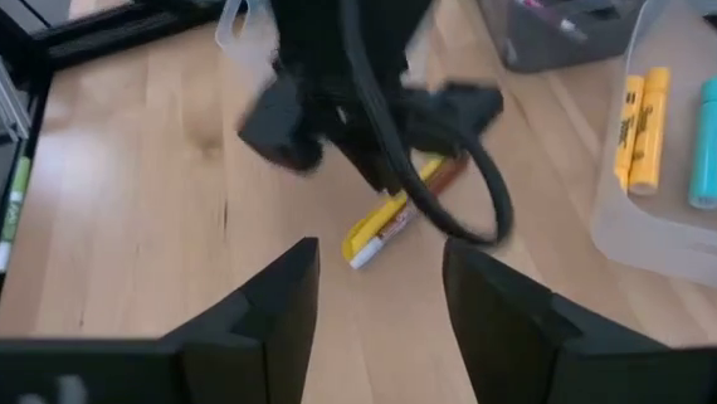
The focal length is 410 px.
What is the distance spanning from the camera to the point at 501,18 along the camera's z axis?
0.378 metres

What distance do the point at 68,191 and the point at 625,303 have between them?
51.5 cm

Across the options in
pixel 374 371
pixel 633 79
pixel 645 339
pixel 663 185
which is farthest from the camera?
pixel 633 79

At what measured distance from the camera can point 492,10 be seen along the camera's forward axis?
15.77 inches

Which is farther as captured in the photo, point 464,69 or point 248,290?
point 464,69

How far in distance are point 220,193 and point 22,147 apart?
0.276 m

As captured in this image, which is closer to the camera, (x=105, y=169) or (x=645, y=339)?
(x=645, y=339)

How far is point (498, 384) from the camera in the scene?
0.264ft

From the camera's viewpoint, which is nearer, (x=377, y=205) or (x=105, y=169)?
(x=377, y=205)

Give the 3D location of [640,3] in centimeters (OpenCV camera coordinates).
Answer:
(27.7, -19.5, 40.4)

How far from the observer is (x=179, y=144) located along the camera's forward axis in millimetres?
426

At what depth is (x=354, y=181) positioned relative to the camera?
0.369 meters

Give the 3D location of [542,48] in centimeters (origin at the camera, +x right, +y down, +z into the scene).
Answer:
(16.8, -14.0, 37.5)

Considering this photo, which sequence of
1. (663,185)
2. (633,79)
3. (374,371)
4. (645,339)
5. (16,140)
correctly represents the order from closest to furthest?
(645,339) → (374,371) → (663,185) → (633,79) → (16,140)

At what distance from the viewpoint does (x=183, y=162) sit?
41.3 centimetres

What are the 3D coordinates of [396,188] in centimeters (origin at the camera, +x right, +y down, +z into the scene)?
(2.9, -1.1, 31.6)

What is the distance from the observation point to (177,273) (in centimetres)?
35.5

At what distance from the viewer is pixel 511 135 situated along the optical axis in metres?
0.365

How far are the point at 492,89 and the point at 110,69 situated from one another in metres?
0.491

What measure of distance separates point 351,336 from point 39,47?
0.538m

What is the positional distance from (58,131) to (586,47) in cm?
57.4

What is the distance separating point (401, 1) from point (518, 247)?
22.1 cm

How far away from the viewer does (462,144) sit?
21.2 centimetres
